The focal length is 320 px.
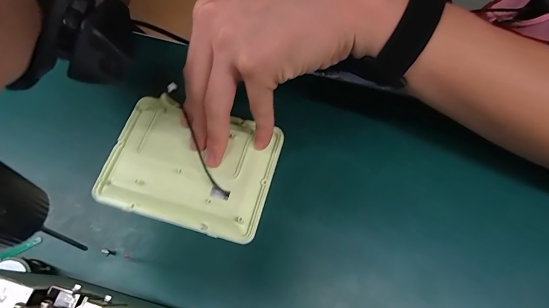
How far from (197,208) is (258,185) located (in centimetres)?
5.0

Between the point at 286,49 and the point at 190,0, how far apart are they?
900mm

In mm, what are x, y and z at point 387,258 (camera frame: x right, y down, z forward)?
(86, 80, 246)

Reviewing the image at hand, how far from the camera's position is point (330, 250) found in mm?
259

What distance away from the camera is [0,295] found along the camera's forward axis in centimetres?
16.7

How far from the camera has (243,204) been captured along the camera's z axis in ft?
0.811

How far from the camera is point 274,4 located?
19.7 centimetres

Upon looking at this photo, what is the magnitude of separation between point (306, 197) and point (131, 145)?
0.509 ft

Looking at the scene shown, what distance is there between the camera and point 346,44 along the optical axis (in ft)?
0.672

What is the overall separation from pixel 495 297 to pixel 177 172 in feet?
0.828

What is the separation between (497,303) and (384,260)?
3.20 inches

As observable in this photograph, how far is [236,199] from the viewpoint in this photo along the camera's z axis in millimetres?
248

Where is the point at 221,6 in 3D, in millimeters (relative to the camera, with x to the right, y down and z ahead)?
(-33, -92, 201)

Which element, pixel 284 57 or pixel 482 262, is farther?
pixel 482 262

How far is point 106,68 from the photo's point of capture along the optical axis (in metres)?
0.179

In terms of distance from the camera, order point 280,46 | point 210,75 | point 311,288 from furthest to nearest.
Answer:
1. point 311,288
2. point 210,75
3. point 280,46

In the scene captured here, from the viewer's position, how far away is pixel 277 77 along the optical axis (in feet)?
0.679

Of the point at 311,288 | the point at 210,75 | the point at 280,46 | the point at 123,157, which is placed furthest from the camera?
the point at 123,157

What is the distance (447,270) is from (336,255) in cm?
8.1

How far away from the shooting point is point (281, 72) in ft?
0.673

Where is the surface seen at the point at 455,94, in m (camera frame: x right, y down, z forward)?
(0.175, -0.058, 0.312)

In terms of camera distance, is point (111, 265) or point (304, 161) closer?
point (111, 265)
